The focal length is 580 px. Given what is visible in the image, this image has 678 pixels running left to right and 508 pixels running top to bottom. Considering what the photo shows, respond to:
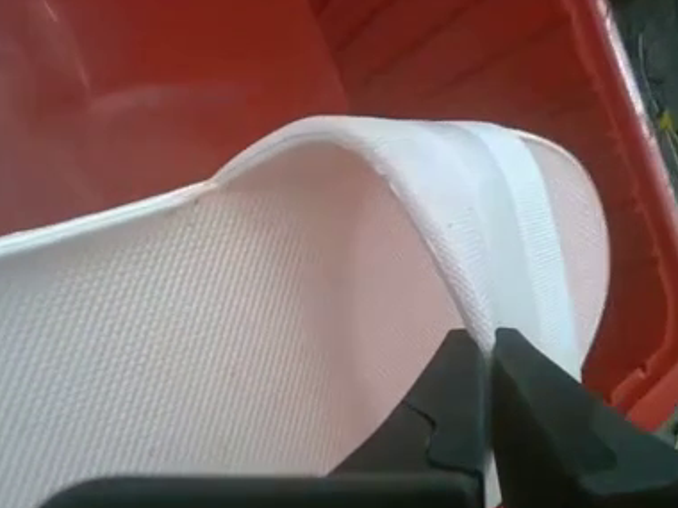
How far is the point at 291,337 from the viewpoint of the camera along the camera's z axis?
0.159 meters

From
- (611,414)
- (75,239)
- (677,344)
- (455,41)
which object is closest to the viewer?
(611,414)

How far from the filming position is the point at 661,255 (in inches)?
11.05

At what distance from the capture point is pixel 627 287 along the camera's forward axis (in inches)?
11.54

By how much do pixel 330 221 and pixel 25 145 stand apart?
0.785 ft

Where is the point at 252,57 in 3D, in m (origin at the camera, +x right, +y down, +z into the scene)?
(-0.056, -0.131, 0.402)

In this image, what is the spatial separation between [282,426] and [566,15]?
0.800 feet

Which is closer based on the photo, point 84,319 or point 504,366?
point 504,366

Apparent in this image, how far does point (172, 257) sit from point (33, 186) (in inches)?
8.51

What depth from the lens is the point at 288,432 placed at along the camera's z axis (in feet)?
0.510

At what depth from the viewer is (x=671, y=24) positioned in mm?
2474

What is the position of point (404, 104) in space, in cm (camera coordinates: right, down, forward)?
(4.5, -10.2, 39.5)

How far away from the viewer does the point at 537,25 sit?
11.57 inches

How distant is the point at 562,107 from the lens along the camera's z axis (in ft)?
0.981

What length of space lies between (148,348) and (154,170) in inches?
9.13

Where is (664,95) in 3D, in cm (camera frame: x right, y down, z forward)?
(140.8, -69.2, 234.4)

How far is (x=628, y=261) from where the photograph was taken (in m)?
0.292

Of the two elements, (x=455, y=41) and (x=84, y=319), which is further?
(x=455, y=41)

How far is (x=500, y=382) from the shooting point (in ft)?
0.274

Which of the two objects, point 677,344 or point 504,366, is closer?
point 504,366

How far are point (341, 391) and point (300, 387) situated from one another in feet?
0.038

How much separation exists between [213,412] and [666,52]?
2872 mm

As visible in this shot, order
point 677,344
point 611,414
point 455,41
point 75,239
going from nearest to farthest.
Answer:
point 611,414 → point 75,239 → point 677,344 → point 455,41
